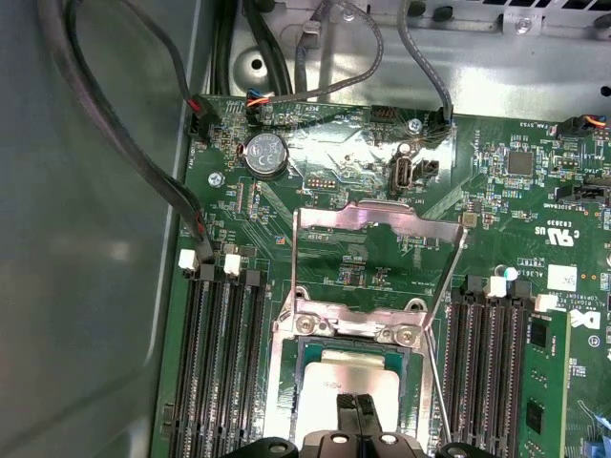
### Depth reading at the coin battery? Tell me briefly.
Approximately 18.2 cm.

